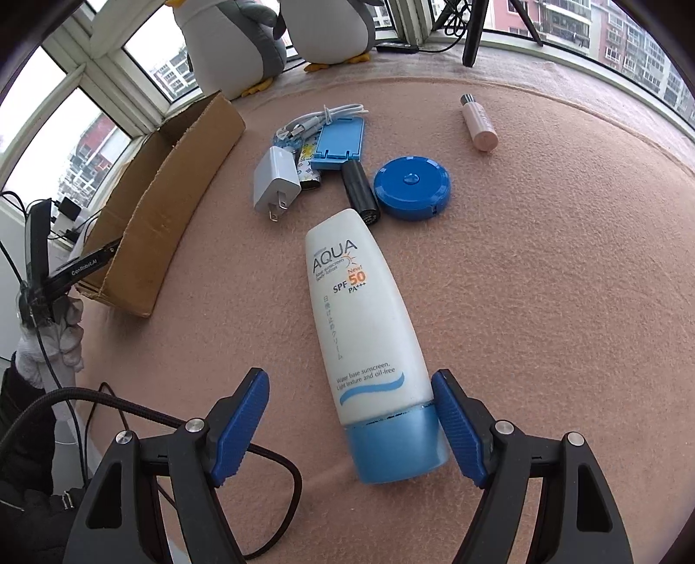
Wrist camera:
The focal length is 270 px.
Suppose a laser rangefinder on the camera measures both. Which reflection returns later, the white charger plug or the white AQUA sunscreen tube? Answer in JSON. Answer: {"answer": "the white charger plug"}
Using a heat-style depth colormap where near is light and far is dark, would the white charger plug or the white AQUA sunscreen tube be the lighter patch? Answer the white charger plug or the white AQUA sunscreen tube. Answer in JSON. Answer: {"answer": "the white AQUA sunscreen tube"}
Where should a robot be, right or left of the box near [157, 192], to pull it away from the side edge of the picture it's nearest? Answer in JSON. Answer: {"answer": "right"}
